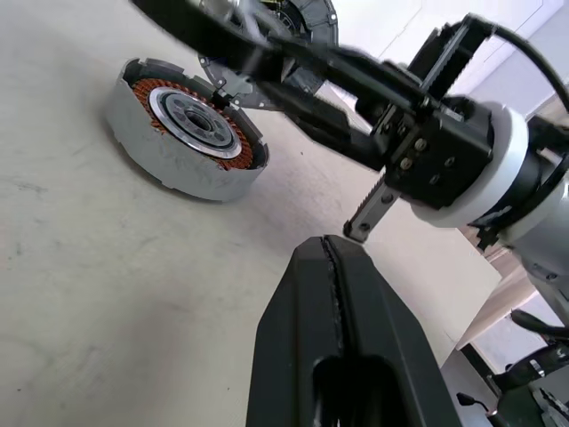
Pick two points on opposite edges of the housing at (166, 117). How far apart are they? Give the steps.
True size ≈ 8.2 cm
Endpoints: (117, 78), (250, 185)
Apparent size = √((250 − 117)² + (185 − 78)²) = 171 px
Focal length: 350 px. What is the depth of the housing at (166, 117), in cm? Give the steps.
Distance = focal length × true size / apparent size = 350 × 8.2 / 171 = 16.8 cm
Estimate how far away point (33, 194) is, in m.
0.127
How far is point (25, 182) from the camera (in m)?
0.128
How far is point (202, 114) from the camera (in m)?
0.204
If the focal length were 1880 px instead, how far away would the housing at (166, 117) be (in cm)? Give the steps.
Distance = focal length × true size / apparent size = 1880 × 8.2 / 171 = 90.2 cm
